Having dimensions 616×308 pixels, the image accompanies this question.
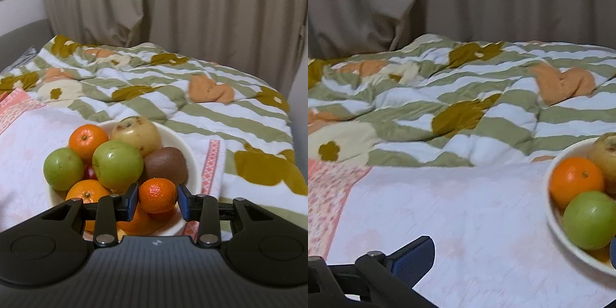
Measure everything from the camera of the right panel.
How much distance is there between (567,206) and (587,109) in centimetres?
61.8

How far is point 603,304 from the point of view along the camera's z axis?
0.696 ft

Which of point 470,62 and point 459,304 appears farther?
point 470,62

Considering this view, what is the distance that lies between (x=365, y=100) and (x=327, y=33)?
2.064ft

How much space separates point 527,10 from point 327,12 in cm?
97.9

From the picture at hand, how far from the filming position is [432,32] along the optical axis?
133.6 centimetres

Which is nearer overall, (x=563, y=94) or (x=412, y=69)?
(x=563, y=94)

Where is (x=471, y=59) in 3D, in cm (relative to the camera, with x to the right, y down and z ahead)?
(2.7, -38.2, 111.1)

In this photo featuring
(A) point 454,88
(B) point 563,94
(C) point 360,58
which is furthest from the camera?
(C) point 360,58

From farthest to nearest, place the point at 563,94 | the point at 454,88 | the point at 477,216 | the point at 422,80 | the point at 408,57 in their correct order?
the point at 408,57 → the point at 422,80 → the point at 454,88 → the point at 563,94 → the point at 477,216

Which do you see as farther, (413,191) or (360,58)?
(360,58)

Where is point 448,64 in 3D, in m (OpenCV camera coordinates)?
(-0.063, -0.351, 1.089)

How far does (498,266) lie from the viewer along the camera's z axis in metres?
0.265

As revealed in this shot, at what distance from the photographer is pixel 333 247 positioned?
31.1 cm

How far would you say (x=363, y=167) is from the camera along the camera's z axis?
454 mm

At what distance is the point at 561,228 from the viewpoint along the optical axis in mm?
268

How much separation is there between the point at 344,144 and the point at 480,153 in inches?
15.69

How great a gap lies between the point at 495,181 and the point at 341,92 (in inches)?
31.98

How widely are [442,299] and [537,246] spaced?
11.0 cm

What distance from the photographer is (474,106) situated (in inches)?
31.59

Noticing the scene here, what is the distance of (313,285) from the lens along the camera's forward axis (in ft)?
0.287

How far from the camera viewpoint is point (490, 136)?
0.641 meters

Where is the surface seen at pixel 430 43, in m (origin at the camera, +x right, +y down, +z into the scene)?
(-0.159, -0.492, 1.208)
